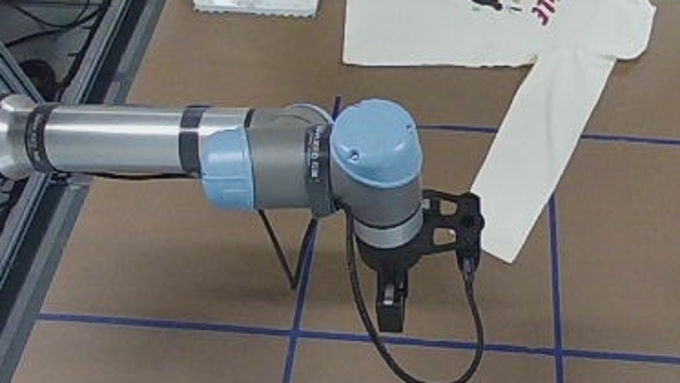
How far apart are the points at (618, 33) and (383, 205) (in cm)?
93.6
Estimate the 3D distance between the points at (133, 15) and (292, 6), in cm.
145.6
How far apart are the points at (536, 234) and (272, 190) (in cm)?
63.1
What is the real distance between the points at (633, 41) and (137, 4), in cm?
200.6
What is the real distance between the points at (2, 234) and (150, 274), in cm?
113.1
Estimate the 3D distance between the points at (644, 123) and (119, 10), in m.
1.995
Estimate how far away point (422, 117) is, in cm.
125.9
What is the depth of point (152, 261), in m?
1.089
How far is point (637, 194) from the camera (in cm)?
116.4
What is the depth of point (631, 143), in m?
1.229
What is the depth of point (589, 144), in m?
1.227
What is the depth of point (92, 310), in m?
1.040
